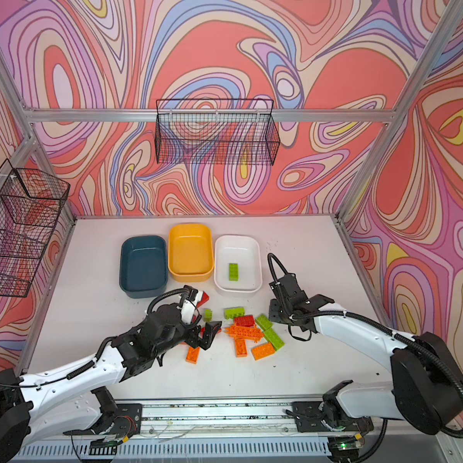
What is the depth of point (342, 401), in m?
0.632
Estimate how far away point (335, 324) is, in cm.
57.2
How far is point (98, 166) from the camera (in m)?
1.097
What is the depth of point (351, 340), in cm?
54.7
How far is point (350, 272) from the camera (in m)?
1.076
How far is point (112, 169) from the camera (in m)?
1.115
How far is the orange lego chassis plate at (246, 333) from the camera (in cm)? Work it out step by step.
Opposite edges: (228, 333), (264, 333)
Real size ≈ 11.4 cm
Size in pixels = 264 - 228 = 36 px
Focal length ≈ 280 px
Depth = focal length * real size / size in pixels = 280 * 11.4 / 36 = 88.7 cm
